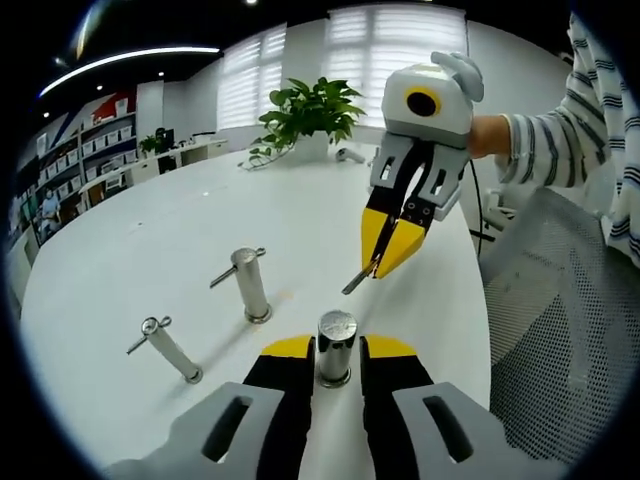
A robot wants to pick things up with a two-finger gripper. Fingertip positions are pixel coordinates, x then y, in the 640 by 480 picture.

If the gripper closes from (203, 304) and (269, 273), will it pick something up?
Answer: Yes

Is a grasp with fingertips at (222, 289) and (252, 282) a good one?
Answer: No

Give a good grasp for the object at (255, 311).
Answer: [[216, 314], [265, 273]]

